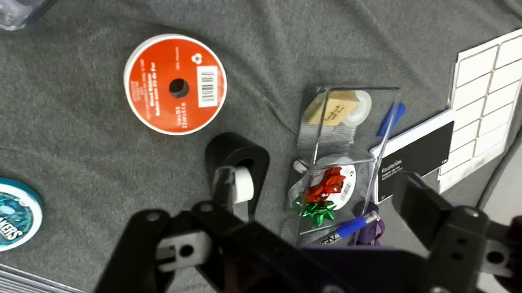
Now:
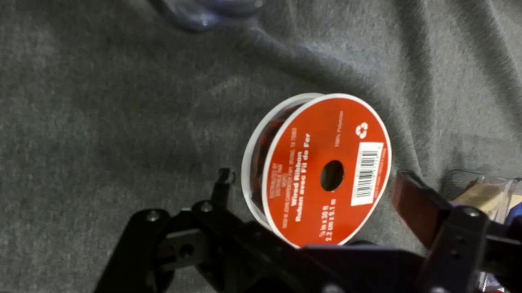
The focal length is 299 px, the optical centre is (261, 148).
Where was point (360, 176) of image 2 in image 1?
[203, 88]
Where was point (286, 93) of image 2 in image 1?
[146, 36]
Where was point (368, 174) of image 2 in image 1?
[210, 87]
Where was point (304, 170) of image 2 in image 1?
[155, 85]
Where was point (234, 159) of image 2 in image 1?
[117, 79]
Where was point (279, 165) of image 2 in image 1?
[136, 82]
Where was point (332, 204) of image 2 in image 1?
[182, 106]
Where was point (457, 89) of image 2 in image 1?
[308, 21]
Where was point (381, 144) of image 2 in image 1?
[215, 67]
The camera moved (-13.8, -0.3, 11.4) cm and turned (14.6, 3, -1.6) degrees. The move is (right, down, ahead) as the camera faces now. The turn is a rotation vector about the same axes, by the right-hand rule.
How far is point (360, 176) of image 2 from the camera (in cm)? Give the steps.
Match in image 1: (203, 88)
Lens distortion: small
Without the rotation = (203, 88) rotated by (-14.6, -3, 1.6) degrees = (188, 163)
Disparity in x = 188 - 360 = -172 px
Pixels from centre = 188 - 261 = -73 px
Depth = (focal length * move right - pixels from centre * move ahead) / disparity = (299 * (-13.8) - (-73) * 11.4) / (-172) = (-4126.2 - (-832.2)) / (-172) = -3294 / (-172) = 19.2 cm
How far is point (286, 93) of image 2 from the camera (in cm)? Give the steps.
Match in image 1: (146, 36)
Lens distortion: small
Without the rotation = (146, 36) rotated by (-14.6, -3, 1.6) degrees = (137, 112)
Disparity in x = 137 - 286 = -149 px
Pixels from centre = 137 - 261 = -124 px
Depth = (focal length * move right - pixels from centre * move ahead) / disparity = (299 * (-13.8) - (-124) * 11.4) / (-149) = (-4126.2 - (-1413.6)) / (-149) = -2712.6 / (-149) = 18.2 cm
